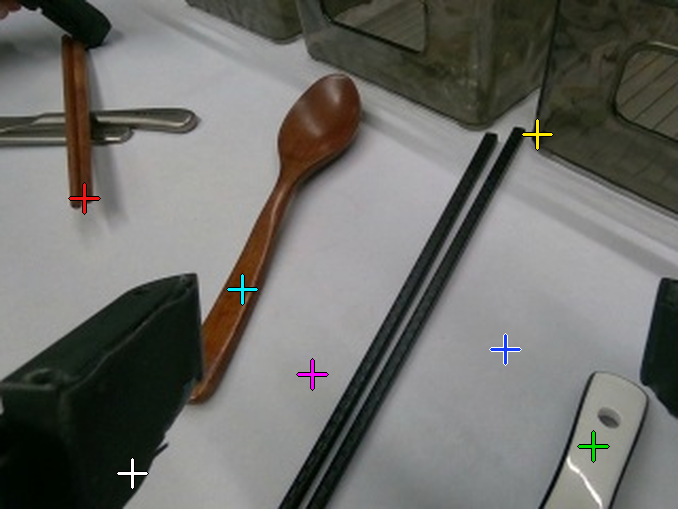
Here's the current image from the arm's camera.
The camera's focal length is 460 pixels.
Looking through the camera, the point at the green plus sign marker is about 12 centimeters away.
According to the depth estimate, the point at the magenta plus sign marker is 16 centimeters from the camera.
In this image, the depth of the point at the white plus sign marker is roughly 7 centimeters.
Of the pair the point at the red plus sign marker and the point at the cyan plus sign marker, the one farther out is the point at the red plus sign marker.
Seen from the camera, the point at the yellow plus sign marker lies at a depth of 21 centimeters.
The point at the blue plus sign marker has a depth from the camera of 15 centimeters.
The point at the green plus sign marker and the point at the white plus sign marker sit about 12 centimeters from each other.
